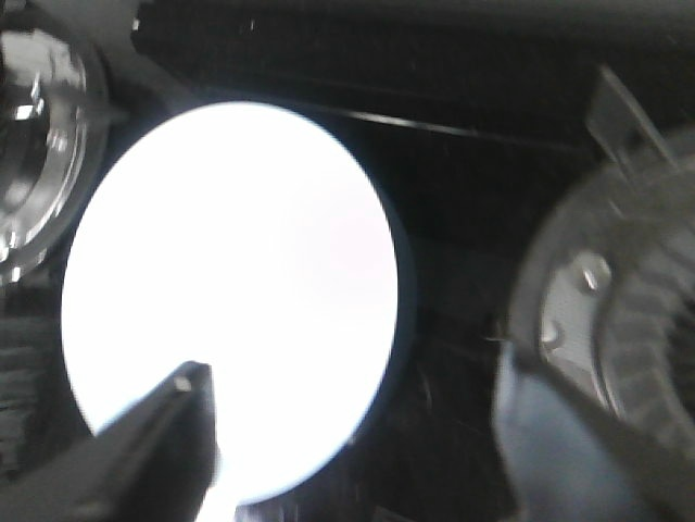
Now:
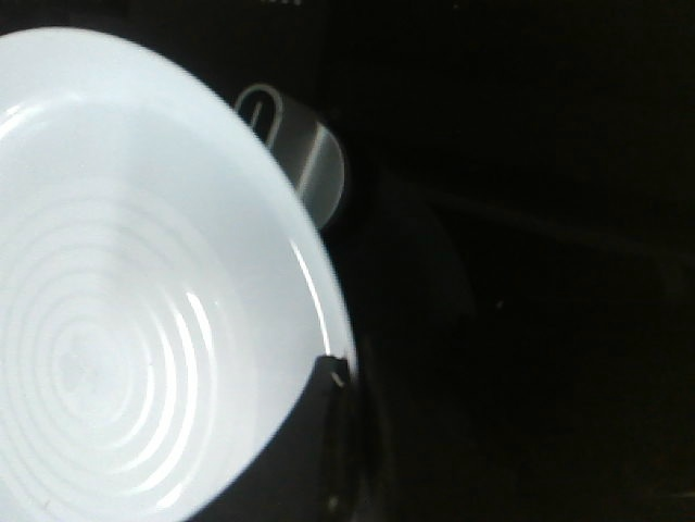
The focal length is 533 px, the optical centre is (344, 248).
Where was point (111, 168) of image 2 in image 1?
out of view
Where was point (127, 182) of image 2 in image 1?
out of view
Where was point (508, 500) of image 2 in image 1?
on the gripper
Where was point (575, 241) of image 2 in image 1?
out of view
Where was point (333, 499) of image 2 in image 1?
on the gripper
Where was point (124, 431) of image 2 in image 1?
out of view
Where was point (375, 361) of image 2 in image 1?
on the gripper
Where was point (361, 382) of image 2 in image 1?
on the gripper
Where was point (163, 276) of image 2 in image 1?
out of view
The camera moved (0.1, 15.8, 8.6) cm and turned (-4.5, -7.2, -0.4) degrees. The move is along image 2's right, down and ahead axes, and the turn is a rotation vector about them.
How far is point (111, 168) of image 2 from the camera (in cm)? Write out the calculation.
Match in image 1: out of view, so can't triangulate
Estimated depth ≈ 14.8 cm
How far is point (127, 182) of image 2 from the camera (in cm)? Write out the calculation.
Match in image 1: out of view, so can't triangulate
Estimated depth ≈ 14.7 cm
